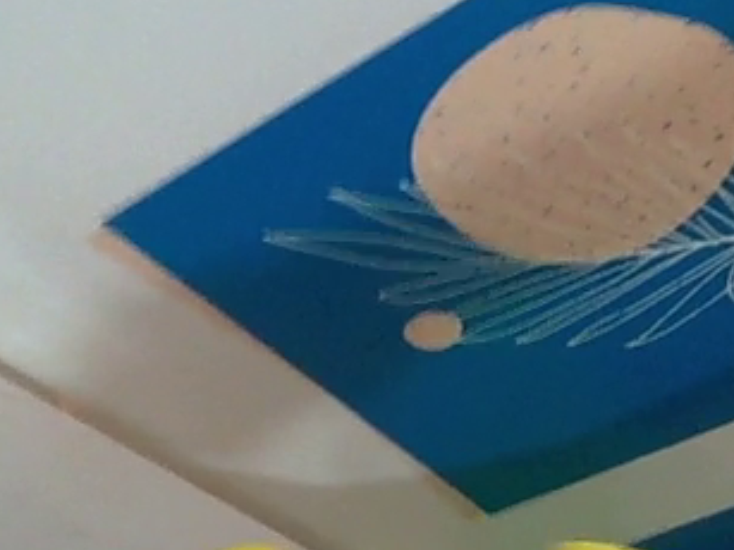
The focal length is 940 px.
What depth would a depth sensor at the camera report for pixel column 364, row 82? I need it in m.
The camera is 0.439 m from pixel column 364, row 82.
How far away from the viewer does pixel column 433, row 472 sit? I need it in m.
About 0.702 m.
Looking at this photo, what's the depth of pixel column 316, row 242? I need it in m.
Roughly 0.515 m from the viewpoint.
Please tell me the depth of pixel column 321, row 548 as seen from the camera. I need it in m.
I'd estimate 0.762 m.
